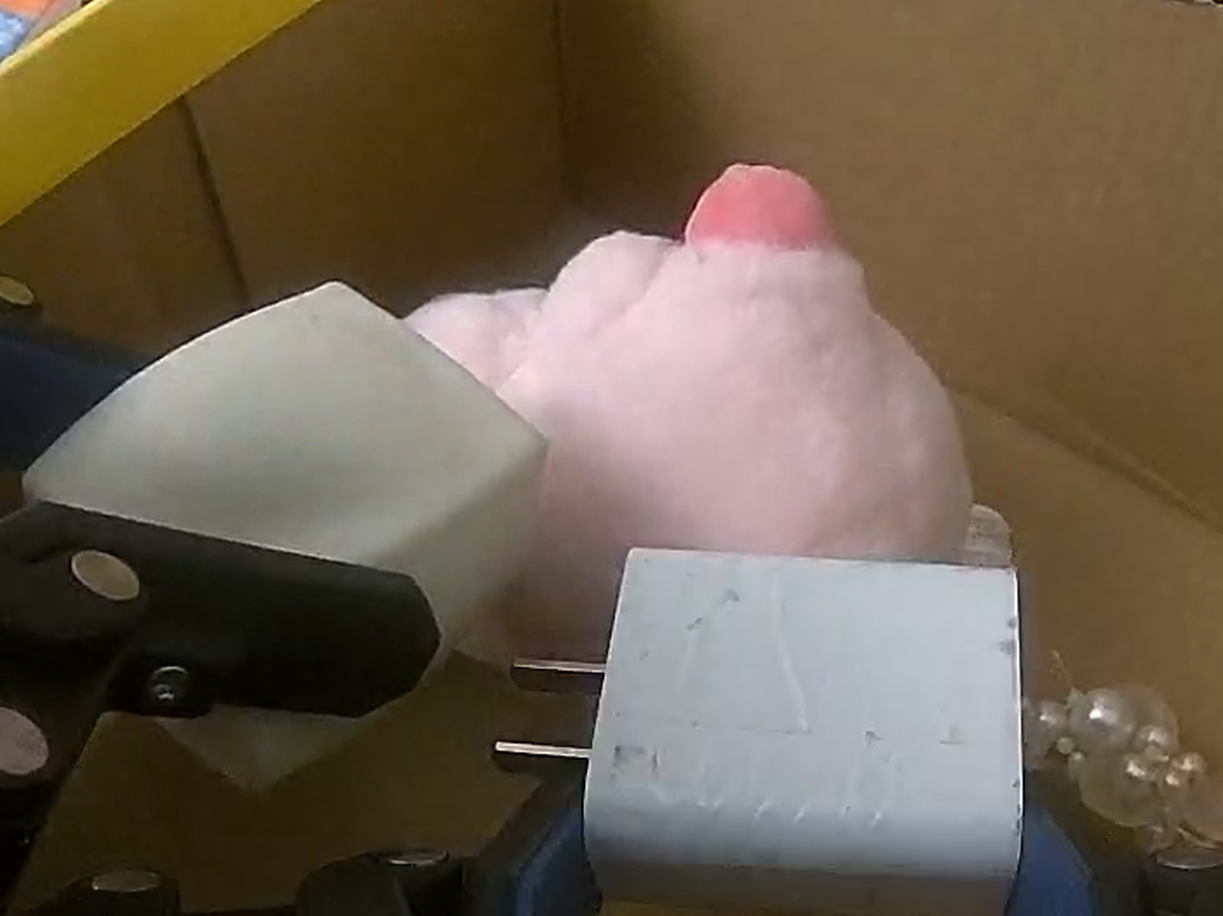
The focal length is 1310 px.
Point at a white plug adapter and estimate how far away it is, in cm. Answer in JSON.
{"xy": [812, 735], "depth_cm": 13.8}
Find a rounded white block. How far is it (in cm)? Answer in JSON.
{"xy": [298, 431], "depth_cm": 14.5}
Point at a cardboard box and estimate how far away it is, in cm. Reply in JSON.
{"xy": [1187, 309], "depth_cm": 22.2}
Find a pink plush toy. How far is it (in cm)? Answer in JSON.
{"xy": [734, 396], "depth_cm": 18.0}
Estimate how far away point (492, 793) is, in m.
0.22
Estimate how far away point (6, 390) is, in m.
0.13
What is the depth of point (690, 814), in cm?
13.2
